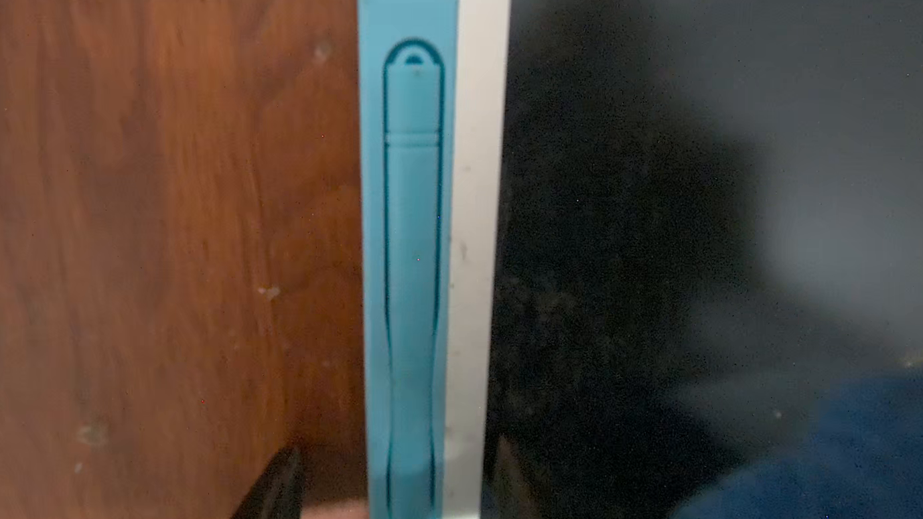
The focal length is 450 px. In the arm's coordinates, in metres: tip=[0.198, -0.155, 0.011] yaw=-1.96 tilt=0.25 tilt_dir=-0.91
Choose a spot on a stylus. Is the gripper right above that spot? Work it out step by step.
Stylus: at (412, 274)
Going straight down, the gripper lands at: (402, 458)
Error right in the image ~ 0.001 m
Error up in the image ~ 0.039 m
Image right, in the arm's axes = (cos(yaw), sin(yaw)) = (cos(-1.96), sin(-1.96)) = (-0.379, -0.925)
Image up, in the arm's axes = (-sin(yaw), cos(yaw)) = (0.925, -0.379)
Move = error right * image right + error up * image up = 0.001 * (-0.379, -0.925) + 0.039 * (0.925, -0.379) = (0.036, -0.016) m
New position = tip + move = (0.198, -0.155) + (0.036, -0.016) = (0.234, -0.171) m
Distance to move = sqrt(0.036**2 + (-0.016)**2) = 0.039 m
Lined up (within 0.02 m)? 0.039 >= 0.02, so no
